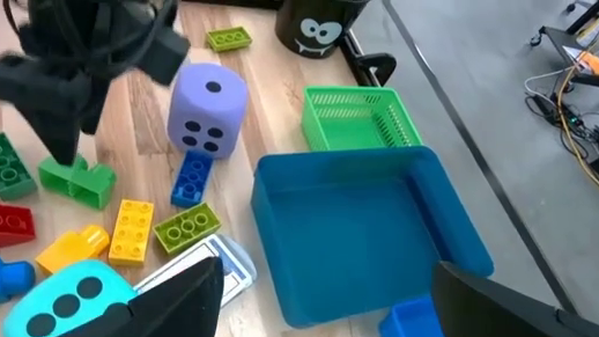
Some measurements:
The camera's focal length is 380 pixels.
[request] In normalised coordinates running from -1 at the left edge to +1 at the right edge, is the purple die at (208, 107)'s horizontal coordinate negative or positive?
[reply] negative
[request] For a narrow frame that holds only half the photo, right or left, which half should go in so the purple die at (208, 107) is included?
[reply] left
